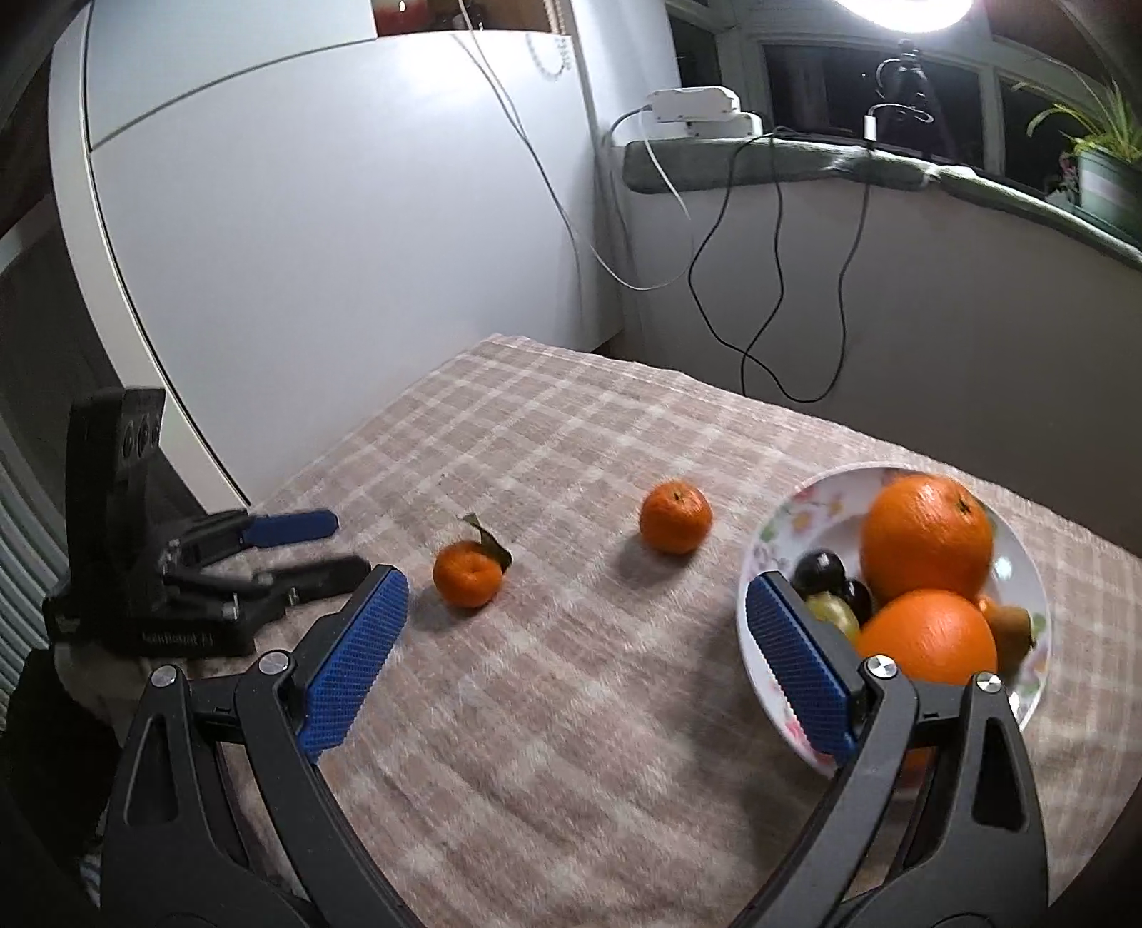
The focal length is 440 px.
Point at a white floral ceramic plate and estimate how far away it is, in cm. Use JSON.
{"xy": [826, 510], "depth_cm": 20.4}
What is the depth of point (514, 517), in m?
0.279
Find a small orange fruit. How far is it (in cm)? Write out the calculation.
Location: (676, 517)
Edges: (659, 550), (691, 485)
Size in the image = √((691 - 659)² + (550 - 485)²) = 72 px
Actual size ≈ 3.9 cm
Depth = focal length × actual size / size in the image = 440 × 3.9 / 72 = 23.8 cm
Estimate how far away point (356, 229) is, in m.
0.360
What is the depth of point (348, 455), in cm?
37.0
